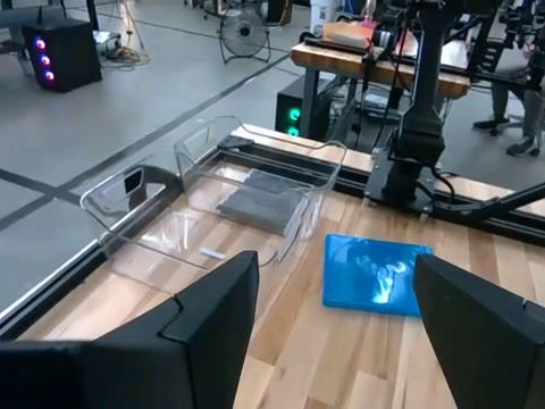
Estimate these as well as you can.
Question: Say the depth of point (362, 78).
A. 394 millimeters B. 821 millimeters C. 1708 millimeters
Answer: C. 1708 millimeters

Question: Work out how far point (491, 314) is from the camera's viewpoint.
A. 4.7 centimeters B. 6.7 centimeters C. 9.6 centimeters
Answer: B. 6.7 centimeters

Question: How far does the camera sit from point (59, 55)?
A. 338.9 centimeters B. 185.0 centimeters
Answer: A. 338.9 centimeters

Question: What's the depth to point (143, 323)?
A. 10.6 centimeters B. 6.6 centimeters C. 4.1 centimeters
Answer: B. 6.6 centimeters

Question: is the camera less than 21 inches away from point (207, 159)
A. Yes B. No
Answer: B. No

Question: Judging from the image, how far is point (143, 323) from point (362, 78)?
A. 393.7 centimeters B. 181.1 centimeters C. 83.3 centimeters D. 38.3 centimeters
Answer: B. 181.1 centimeters

